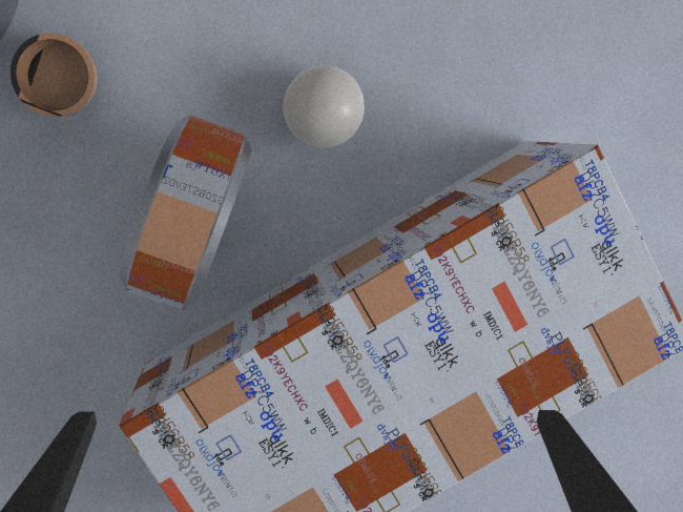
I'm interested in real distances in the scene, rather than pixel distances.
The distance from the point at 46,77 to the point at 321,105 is 13.8 cm.
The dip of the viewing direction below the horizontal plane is 76 deg.
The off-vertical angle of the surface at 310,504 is 90 deg.
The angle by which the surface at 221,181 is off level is 33 deg.
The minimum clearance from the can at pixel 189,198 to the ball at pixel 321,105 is 2.3 cm.
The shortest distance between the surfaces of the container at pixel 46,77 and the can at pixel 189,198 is 4.6 cm.
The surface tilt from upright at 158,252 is 73 deg.
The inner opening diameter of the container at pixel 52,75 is 3.3 cm.
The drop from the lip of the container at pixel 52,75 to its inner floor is 1.2 cm.
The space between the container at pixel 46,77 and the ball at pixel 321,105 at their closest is 9.1 cm.
